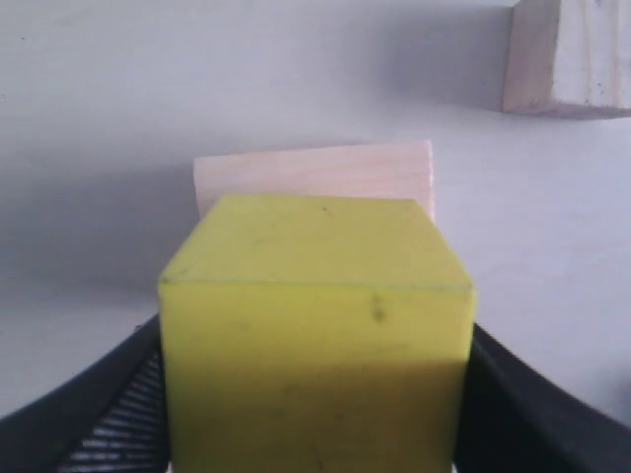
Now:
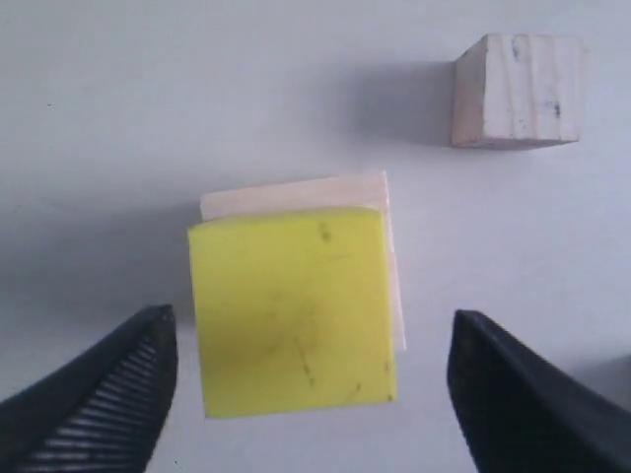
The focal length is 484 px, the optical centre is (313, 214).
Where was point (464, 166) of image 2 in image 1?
[515, 136]
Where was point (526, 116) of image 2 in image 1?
[606, 78]
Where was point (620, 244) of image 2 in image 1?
out of view
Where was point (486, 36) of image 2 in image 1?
out of view
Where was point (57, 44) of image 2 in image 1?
out of view
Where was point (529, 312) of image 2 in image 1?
[576, 311]
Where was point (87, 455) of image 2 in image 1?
on the gripper
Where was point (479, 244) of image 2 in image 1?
[525, 230]
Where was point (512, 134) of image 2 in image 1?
[587, 100]
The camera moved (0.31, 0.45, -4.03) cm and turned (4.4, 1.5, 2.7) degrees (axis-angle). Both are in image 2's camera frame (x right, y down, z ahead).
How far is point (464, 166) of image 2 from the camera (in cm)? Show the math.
Same point in image 1: (515, 136)
Lens distortion: small
Corrected for the turn = (515, 136) rotated by (-4.4, -1.5, -2.7) degrees = (495, 165)
Parallax in x = 495 - 464 = 31 px
Pixels from centre = 495 - 313 = 182 px
Depth = (focal length * move right - pixels from centre * move ahead) / parallax = (484 * 0.31 - 182 * (-4.03)) / 31 = (150.04 - (-733.46)) / 31 = 883.5 / 31 = 28.5 cm
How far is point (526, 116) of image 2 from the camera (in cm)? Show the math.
Same point in image 1: (606, 78)
Lens distortion: small
Corrected for the turn = (606, 78) rotated by (-4.4, -1.5, -2.7) degrees = (578, 106)
Parallax in x = 578 - 526 = 52 px
Pixels from centre = 578 - 313 = 265 px
Depth = (focal length * move right - pixels from centre * move ahead) / parallax = (484 * 0.31 - 265 * (-4.03)) / 52 = (150.04 - (-1067.95)) / 52 = 1217.99 / 52 = 23.4 cm
